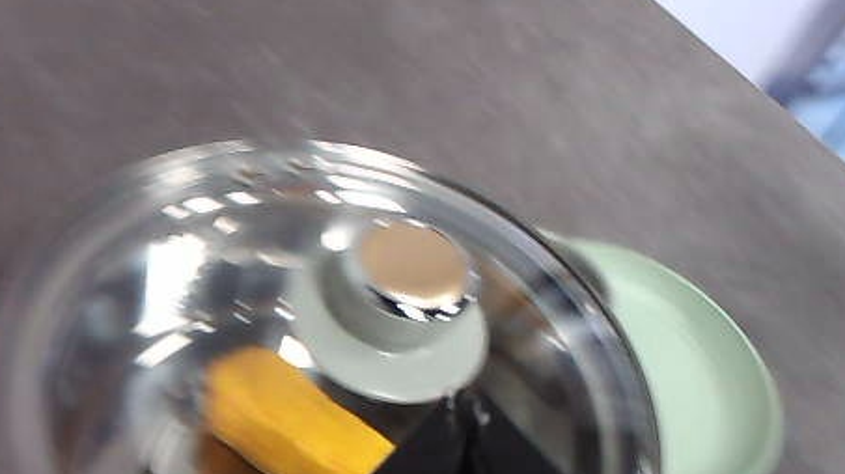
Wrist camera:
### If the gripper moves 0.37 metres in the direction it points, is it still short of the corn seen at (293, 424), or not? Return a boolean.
false

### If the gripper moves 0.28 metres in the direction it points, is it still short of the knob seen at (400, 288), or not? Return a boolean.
false

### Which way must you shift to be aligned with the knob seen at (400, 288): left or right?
From what I can see, left.

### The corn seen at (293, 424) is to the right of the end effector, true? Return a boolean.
false

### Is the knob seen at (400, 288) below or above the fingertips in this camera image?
In the camera image, the knob seen at (400, 288) is above the fingertips.

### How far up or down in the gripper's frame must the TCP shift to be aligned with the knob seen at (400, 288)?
For the arm to point straight at the knob seen at (400, 288), its up/down shift in the gripper's frame is 0.031 metres down.

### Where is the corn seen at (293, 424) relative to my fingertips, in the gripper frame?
It's 0.062 metres left, 0.096 metres down and 0.150 metres forward.

